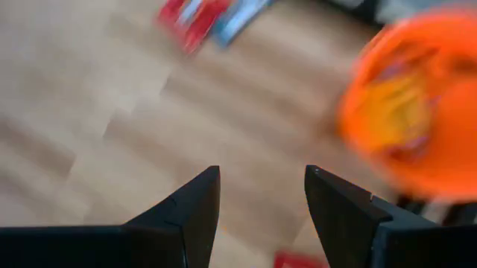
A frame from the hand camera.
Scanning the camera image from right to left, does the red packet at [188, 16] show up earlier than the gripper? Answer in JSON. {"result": "no"}
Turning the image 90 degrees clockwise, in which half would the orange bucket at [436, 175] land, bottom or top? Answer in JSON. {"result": "bottom"}
